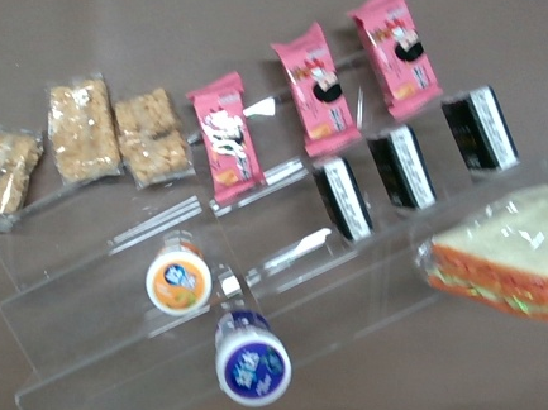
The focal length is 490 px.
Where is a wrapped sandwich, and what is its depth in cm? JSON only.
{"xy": [510, 260], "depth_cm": 36.2}
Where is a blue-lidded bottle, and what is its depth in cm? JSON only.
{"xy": [251, 360], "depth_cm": 35.8}
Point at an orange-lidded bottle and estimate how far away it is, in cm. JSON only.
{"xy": [176, 282], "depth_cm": 40.9}
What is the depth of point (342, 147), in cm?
53.6
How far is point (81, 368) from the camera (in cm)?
59.2
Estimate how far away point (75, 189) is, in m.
0.562
